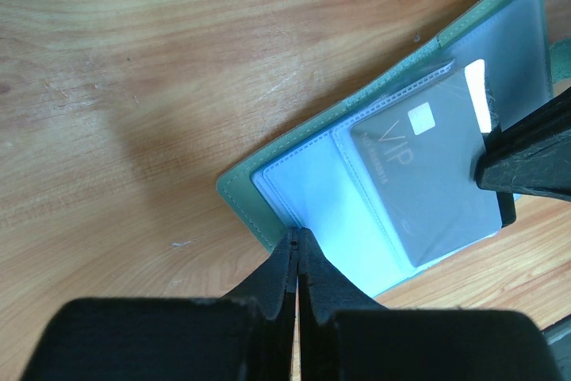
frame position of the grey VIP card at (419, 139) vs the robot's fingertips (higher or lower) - higher
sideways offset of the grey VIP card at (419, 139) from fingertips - right: 4.9 centimetres
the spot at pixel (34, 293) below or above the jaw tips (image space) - below
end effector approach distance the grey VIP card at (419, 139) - 2.2 centimetres
